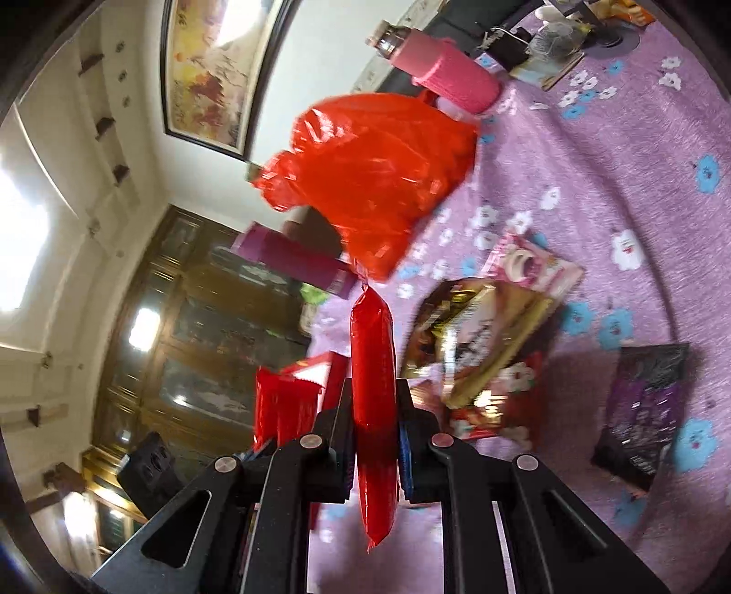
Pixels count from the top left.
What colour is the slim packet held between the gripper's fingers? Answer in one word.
Red

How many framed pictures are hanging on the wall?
Just one

Camera-to-pink packet near (530, 263) range? Answer in metres. Answer in JSON.
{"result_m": 0.15}

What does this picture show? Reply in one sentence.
A tilted wide-angle view of a gripper holding a slim packet above a flowery cloth scattered with packets, a plastic bag and other items, with a framed picture and a wooden-framed glazed unit in the background.

Looking at this photo, what's the depth of point (401, 241)? Answer in metres. Answer in JSON.
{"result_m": 0.35}

